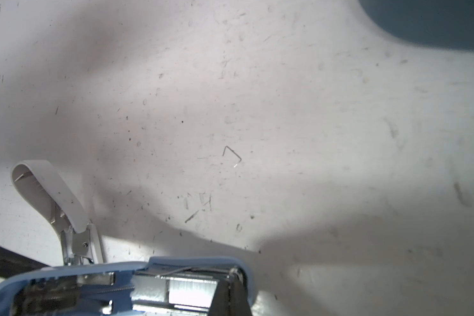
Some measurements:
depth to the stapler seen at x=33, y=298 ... 3.7 in.
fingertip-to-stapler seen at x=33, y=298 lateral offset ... Left by 3.3 in.
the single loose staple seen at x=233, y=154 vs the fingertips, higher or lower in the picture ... Higher.
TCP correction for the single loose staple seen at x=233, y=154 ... Right by 0.2 in / up by 1.6 in.
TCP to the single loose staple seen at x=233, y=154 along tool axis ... 1.9 in.
